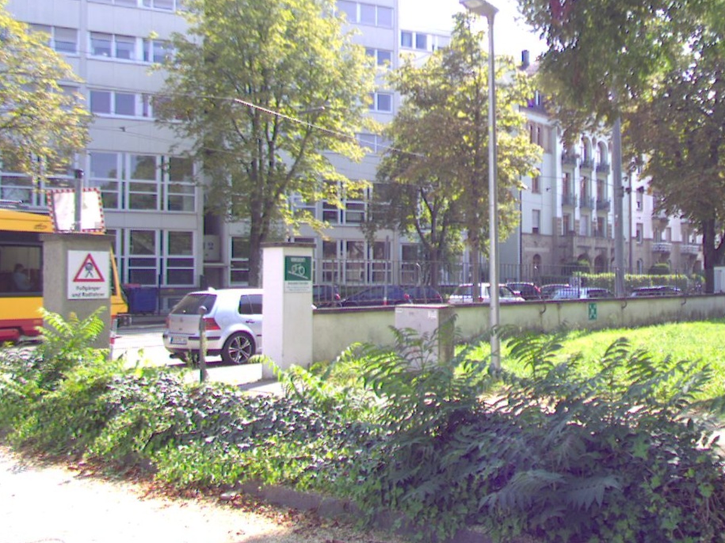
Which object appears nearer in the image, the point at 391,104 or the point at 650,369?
the point at 650,369

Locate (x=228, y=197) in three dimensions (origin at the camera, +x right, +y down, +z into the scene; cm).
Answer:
(-604, -337, 3798)

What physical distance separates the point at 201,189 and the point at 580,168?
40.2 meters

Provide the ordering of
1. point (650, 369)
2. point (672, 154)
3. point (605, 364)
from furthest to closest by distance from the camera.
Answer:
point (672, 154)
point (605, 364)
point (650, 369)

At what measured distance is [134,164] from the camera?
45880 millimetres

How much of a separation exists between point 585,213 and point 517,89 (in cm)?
5115

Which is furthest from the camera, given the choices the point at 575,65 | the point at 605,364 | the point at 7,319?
the point at 7,319

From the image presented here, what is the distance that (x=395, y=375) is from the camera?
34.2ft

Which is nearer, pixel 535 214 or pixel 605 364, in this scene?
pixel 605 364

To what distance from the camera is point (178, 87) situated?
34850 millimetres

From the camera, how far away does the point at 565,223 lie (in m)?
67.9

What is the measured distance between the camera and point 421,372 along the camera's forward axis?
10.2 metres

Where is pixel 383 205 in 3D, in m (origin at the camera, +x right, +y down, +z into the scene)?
(1.47, -4.18, 51.72)

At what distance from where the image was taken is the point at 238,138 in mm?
38585

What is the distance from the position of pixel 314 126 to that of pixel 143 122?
10280 mm

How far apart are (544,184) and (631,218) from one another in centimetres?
1623

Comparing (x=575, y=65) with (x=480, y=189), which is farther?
(x=480, y=189)

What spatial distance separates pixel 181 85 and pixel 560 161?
3534cm

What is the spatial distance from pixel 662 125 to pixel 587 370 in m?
23.0

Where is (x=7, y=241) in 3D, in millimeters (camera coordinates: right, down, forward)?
(-8390, -704, 20441)

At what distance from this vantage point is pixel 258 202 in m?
36.1

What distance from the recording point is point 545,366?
10221 millimetres

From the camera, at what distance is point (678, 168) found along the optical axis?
105 ft
